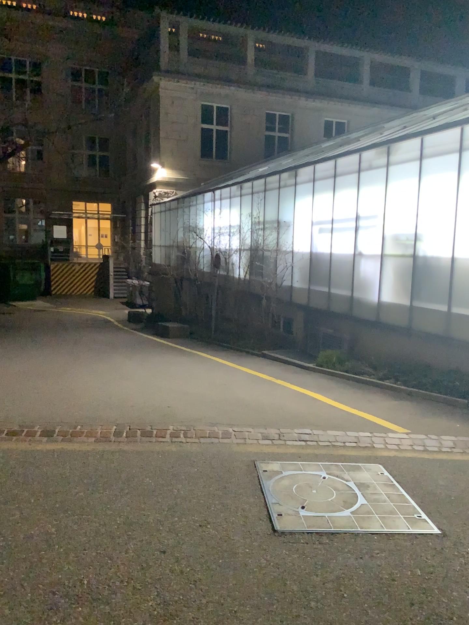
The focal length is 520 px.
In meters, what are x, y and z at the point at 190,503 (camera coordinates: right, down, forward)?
(-0.29, 1.35, 3.55)

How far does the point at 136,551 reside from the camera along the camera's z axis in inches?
116

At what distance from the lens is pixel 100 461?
4.17 meters

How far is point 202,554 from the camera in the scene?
295 cm

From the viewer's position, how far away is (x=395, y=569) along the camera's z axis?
2906 mm

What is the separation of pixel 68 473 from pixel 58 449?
0.51m

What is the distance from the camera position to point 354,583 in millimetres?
2758

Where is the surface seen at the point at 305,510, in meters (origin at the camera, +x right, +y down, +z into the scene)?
(0.48, 1.38, 3.50)

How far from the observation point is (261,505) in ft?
11.7

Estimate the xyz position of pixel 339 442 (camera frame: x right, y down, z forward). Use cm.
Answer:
(97, 125, 474)

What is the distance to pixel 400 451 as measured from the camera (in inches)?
181

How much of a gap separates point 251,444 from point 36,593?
2.41 m

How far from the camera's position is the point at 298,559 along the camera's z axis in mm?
2945

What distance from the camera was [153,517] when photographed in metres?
3.33
